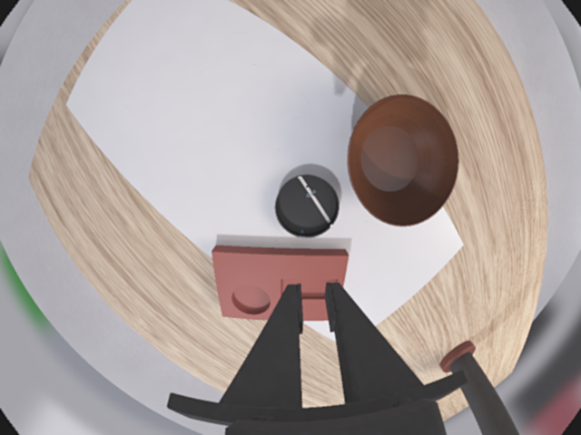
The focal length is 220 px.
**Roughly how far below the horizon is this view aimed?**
roughly 72 degrees

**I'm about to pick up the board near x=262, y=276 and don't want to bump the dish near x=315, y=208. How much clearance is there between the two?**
roughly 16 mm

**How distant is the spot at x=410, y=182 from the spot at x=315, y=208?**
roughly 100 mm

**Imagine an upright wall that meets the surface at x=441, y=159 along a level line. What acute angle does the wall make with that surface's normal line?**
roughly 60 degrees

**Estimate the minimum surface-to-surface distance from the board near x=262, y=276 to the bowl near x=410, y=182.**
roughly 51 mm

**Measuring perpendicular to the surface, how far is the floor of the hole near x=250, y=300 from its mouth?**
roughly 7 mm

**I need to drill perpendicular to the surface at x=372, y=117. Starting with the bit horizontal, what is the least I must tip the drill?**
roughly 34 degrees

